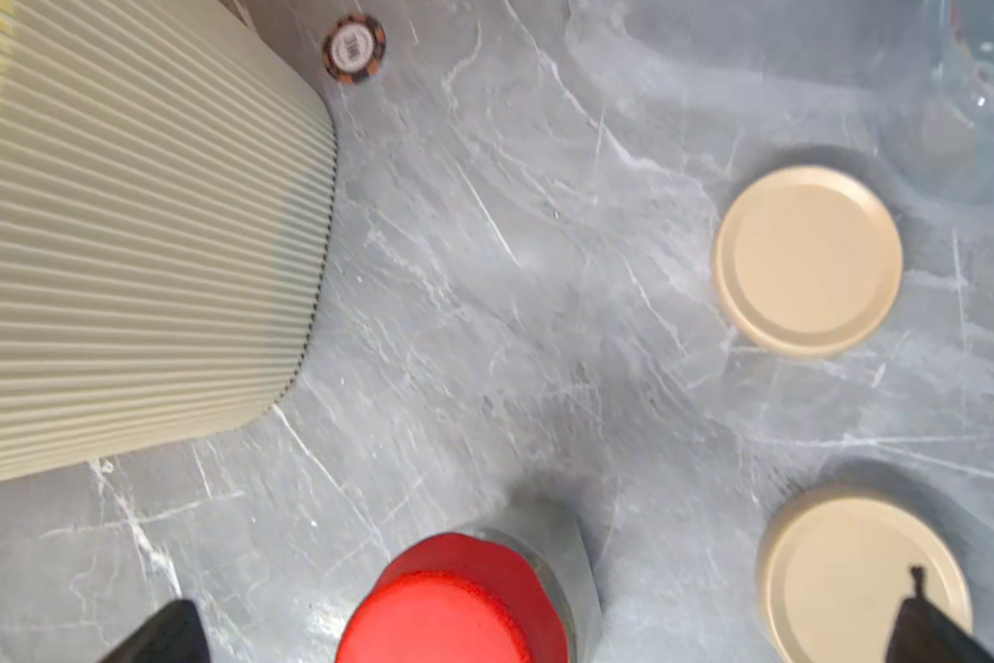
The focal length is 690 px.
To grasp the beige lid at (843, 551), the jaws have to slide right.
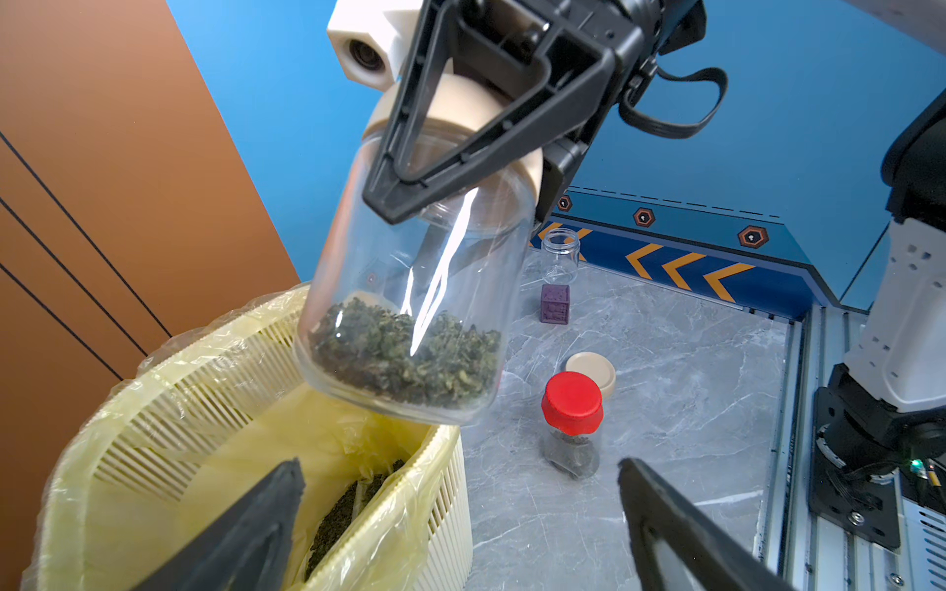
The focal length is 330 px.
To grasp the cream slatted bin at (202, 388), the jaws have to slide left.
